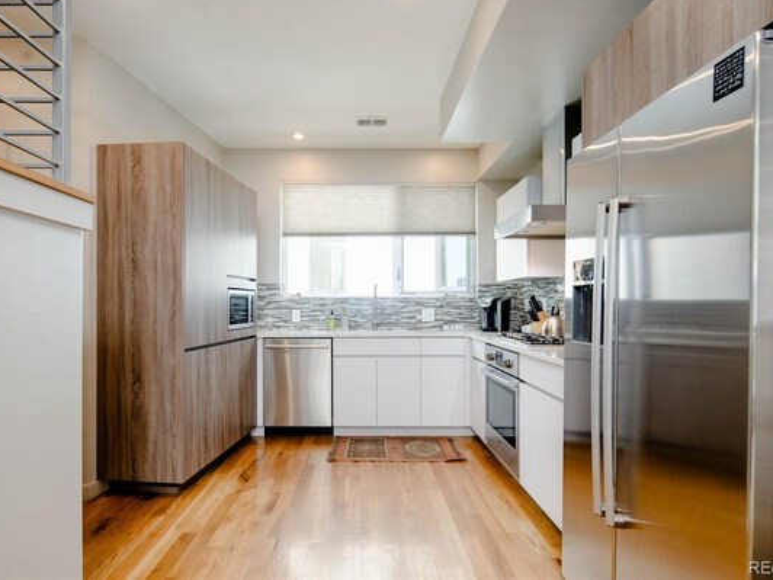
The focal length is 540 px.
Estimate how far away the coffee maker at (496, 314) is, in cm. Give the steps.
Opposite edges: (497, 296), (497, 332)
True size ≈ 32.0 cm
Size in pixels = 332 - 296 = 36 px
Depth = focal length * true size / size in pixels = 540 * 32.0 / 36 = 480.0 cm
